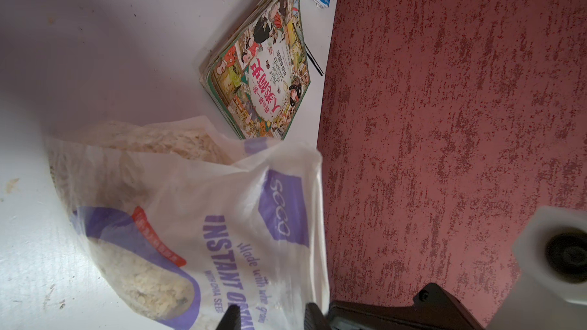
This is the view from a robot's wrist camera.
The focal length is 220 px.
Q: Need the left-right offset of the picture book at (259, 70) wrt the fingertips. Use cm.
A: Measured sideways from the fingers, the position of the picture book at (259, 70) is 1.9 cm to the left.
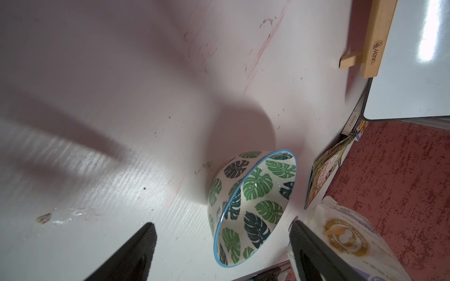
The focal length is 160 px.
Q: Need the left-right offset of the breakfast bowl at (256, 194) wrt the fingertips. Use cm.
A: Measured sideways from the fingers, the position of the breakfast bowl at (256, 194) is 4.4 cm to the right.
